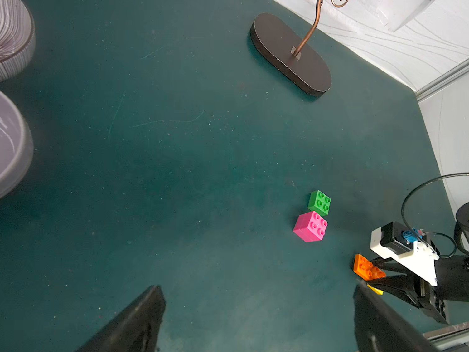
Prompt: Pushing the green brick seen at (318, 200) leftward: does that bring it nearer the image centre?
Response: Yes

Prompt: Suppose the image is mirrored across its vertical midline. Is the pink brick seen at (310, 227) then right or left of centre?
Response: Left

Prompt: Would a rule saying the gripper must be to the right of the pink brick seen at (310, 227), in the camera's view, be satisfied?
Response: No

